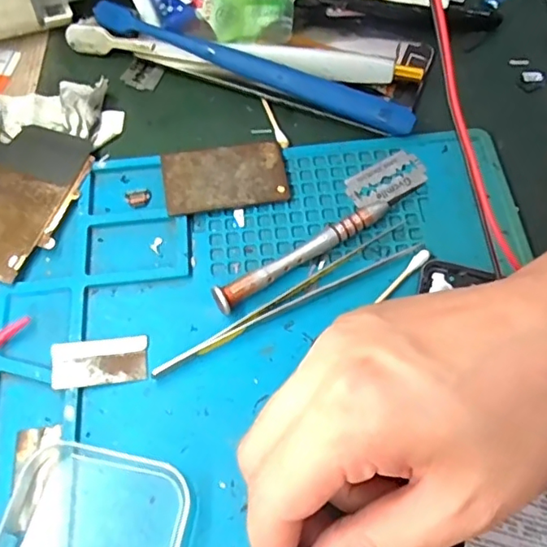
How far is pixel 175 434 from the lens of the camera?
23.0 cm

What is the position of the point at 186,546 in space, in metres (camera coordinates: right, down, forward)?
(-0.033, 0.103, 0.212)

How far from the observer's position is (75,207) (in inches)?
10.71

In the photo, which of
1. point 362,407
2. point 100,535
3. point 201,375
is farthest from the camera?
point 201,375

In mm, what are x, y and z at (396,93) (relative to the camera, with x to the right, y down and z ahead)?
(68, -100, 305)

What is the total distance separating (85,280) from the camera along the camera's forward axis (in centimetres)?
25.6

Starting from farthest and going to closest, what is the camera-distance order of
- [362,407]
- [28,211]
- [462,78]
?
[462,78]
[28,211]
[362,407]

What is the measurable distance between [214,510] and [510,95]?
25.9 cm

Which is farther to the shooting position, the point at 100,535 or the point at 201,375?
the point at 201,375

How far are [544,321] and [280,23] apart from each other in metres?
0.220

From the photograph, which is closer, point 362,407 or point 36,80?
point 362,407

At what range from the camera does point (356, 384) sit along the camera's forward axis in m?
0.157

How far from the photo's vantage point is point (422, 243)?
263 mm

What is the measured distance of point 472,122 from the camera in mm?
292

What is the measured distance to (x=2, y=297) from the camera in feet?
0.832

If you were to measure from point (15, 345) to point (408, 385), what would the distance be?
176mm

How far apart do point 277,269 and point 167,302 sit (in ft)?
0.173

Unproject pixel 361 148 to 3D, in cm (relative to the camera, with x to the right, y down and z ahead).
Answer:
(4.6, -6.5, 28.9)

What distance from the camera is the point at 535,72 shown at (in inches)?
12.02

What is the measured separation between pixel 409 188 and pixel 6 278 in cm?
19.6

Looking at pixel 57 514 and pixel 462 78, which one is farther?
pixel 462 78

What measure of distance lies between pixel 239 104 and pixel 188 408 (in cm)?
16.8

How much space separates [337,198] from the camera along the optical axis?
0.276 m
